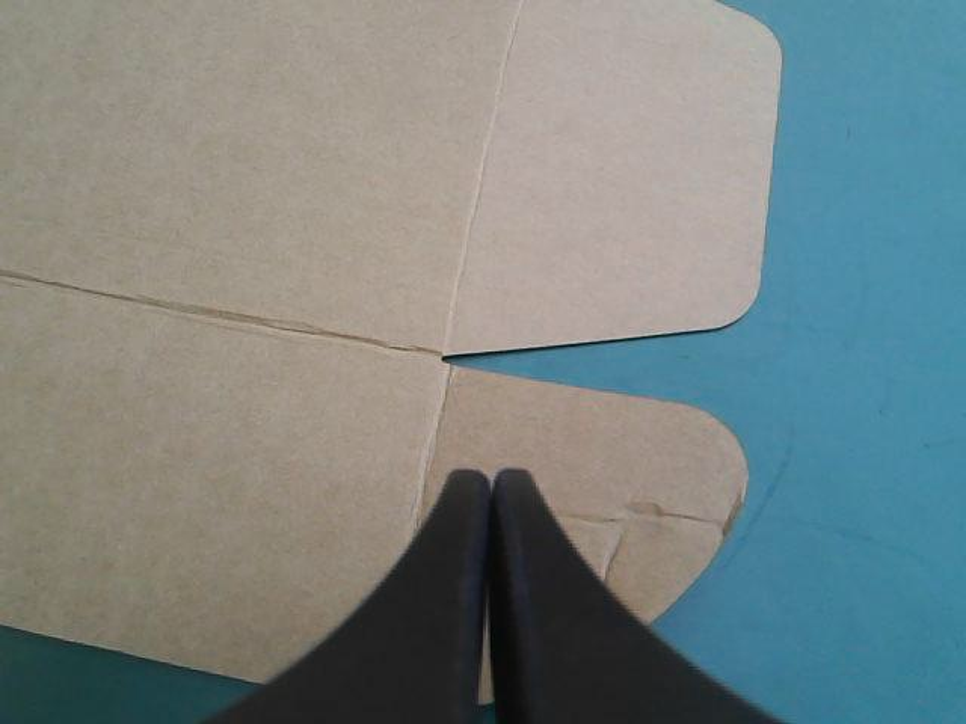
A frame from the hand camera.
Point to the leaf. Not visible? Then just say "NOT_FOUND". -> NOT_FOUND
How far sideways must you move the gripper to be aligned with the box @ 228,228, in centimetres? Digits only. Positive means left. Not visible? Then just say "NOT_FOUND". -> 8.7
